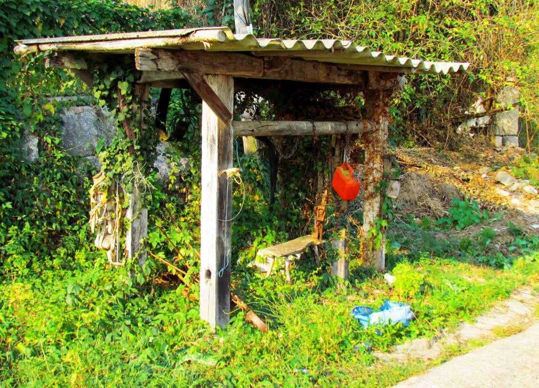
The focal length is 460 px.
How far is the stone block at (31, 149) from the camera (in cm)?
646.9
